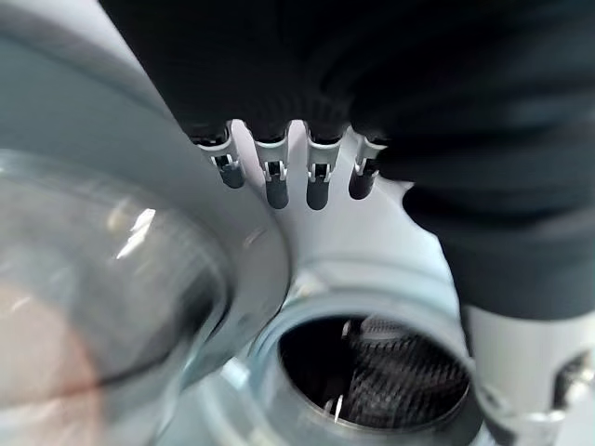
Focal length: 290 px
Q1. Which is closer: point (228, 90), point (529, 417)?
A1. Point (228, 90).

Q2. I need the actual distance from point (481, 116) to point (111, 247), not the on-screen one.
A2. Close to 19.1 cm.

Q3. how far apart point (83, 345) and point (110, 255)
A3. About 6.6 cm apart.

Q4. Pick the farther one: point (111, 247) or point (481, 116).
A4. Point (111, 247), by depth.

